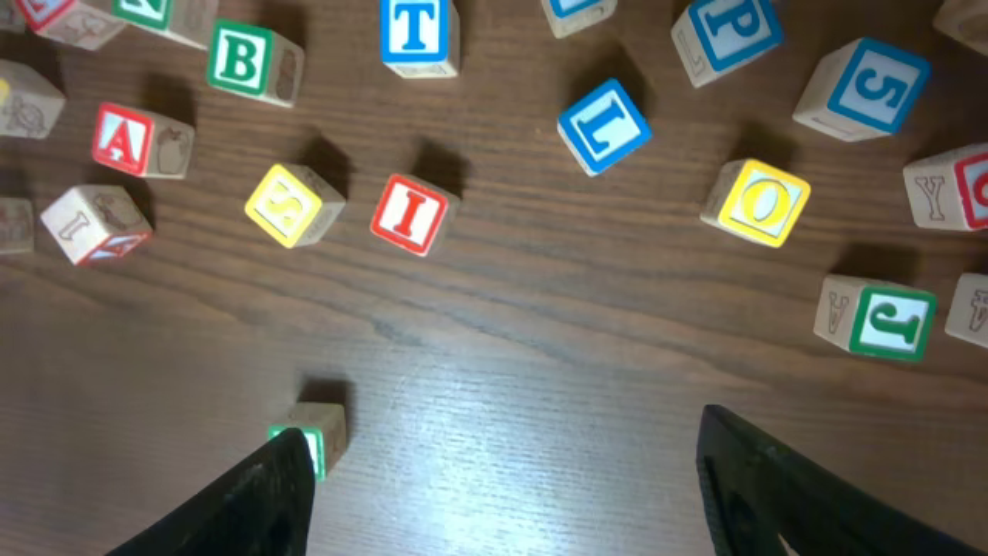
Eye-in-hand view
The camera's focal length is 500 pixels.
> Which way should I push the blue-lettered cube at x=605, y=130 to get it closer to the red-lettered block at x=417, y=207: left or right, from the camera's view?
left
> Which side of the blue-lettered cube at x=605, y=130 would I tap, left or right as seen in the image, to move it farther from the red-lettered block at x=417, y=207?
left
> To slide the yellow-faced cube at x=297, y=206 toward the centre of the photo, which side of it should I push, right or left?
left
